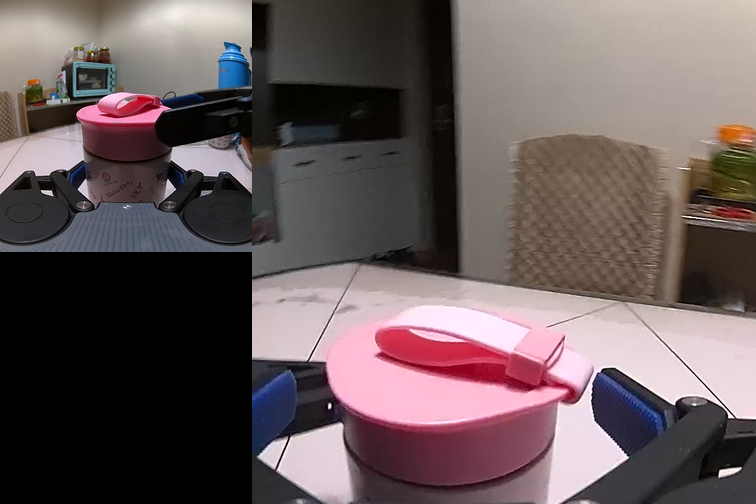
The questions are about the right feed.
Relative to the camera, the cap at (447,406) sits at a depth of 5.5 in.
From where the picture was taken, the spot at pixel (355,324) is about 20.7 in away.
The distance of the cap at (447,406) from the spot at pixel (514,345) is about 1.2 in.
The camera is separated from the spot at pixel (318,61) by 91.9 in.
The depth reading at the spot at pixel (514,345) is 6.1 in.
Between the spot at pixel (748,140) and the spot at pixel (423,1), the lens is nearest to the spot at pixel (748,140).
